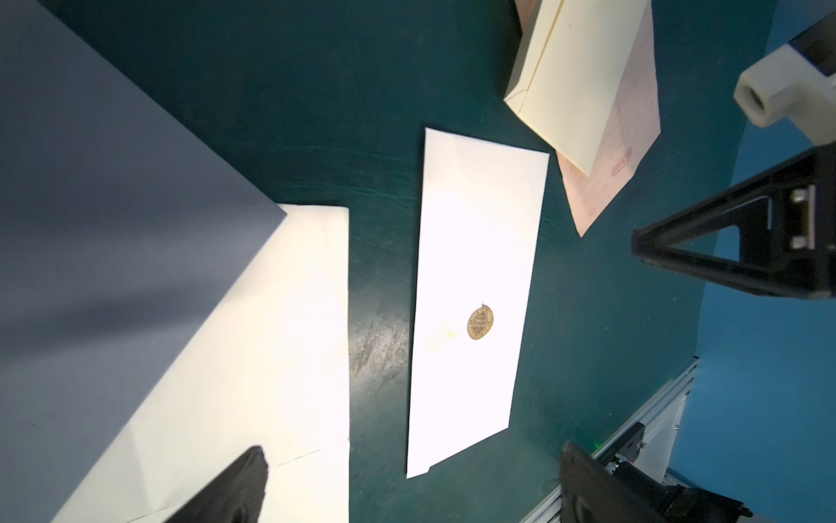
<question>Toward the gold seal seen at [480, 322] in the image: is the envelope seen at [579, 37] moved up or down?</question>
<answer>down</answer>
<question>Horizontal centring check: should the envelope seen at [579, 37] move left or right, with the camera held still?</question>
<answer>left</answer>
